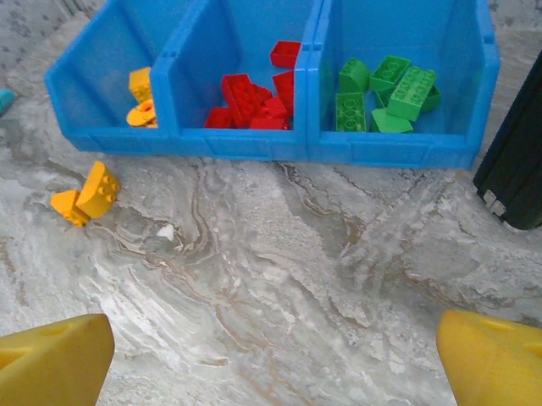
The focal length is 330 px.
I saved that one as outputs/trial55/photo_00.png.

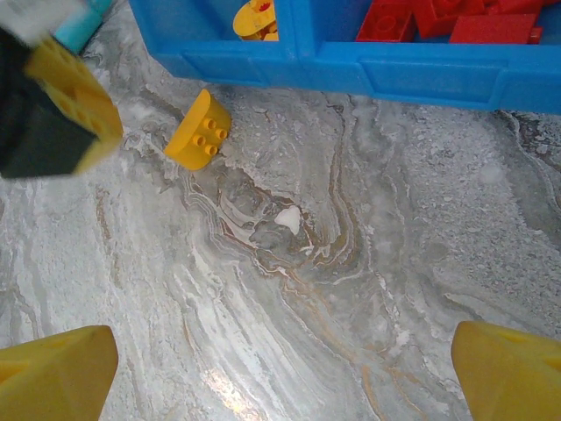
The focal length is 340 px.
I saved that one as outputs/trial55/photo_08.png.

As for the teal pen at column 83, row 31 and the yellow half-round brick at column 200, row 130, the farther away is the teal pen.
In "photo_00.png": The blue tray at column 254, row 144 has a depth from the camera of 0.35 m.
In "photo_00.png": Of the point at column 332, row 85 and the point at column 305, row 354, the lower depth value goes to the point at column 305, row 354.
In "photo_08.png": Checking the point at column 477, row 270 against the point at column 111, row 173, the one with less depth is the point at column 477, row 270.
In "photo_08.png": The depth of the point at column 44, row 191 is 0.40 m.
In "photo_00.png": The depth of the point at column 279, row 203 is 0.36 m.
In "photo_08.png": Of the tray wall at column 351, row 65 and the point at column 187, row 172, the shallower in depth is the tray wall at column 351, row 65.
